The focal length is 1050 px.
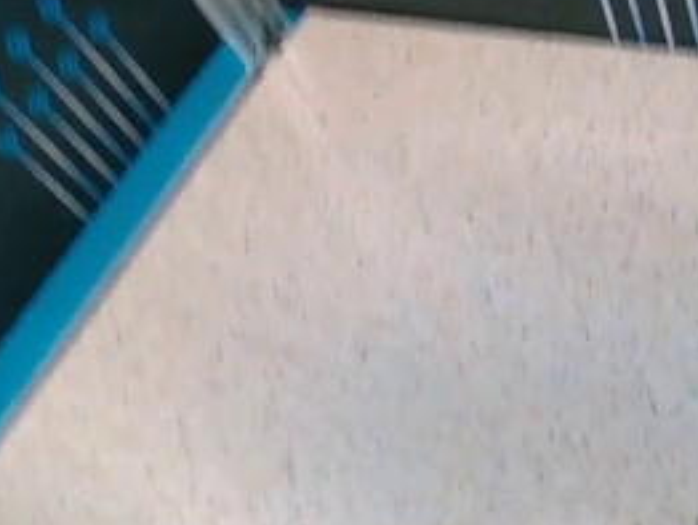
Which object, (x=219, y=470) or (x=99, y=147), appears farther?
(x=99, y=147)

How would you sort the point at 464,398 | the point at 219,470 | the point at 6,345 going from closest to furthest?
the point at 464,398, the point at 219,470, the point at 6,345

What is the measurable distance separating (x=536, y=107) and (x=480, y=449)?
0.762 feet

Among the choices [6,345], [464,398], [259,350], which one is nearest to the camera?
[464,398]

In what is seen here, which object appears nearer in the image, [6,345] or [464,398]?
[464,398]

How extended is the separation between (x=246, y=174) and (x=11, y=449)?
0.805 feet

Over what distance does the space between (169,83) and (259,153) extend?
0.436 feet

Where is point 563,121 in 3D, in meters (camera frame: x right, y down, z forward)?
(0.130, -0.085, 0.637)

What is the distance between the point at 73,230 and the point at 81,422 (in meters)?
0.182

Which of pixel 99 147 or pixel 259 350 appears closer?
pixel 259 350

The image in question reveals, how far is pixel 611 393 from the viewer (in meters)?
0.519

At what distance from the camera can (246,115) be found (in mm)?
779

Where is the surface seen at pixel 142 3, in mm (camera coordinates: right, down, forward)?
(-157, -196, 795)

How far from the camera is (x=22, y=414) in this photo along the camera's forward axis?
0.700 metres

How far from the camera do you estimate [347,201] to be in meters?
0.679

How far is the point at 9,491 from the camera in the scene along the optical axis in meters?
0.663

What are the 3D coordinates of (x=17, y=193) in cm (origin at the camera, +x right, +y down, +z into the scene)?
(-24.0, -5.0, 75.2)

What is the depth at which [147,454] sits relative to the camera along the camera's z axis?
24.83 inches

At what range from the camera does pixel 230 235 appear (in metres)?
0.710

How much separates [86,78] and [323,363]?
31.1cm

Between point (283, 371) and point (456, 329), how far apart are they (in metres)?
0.109

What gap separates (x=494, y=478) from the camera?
52.1cm

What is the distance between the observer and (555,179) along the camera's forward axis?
2.013ft
